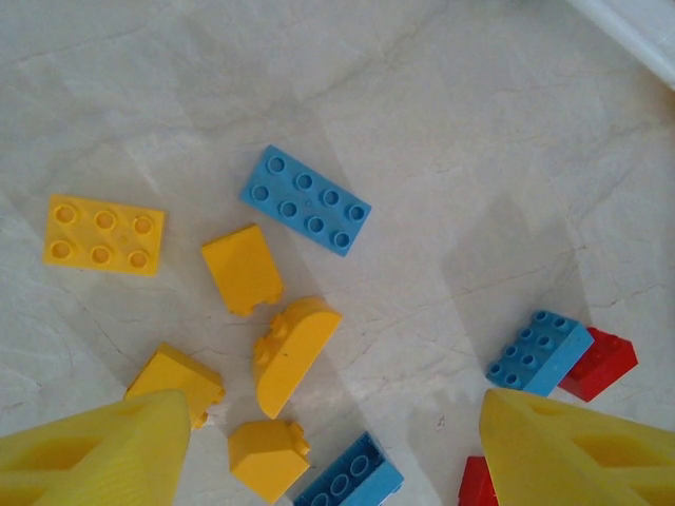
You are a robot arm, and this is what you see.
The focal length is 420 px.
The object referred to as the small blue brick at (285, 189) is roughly 6.2 cm long.
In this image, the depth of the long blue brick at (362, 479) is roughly 24.1 cm.
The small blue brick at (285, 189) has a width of 3.1 cm.
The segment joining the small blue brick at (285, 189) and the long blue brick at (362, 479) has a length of 17.3 cm.
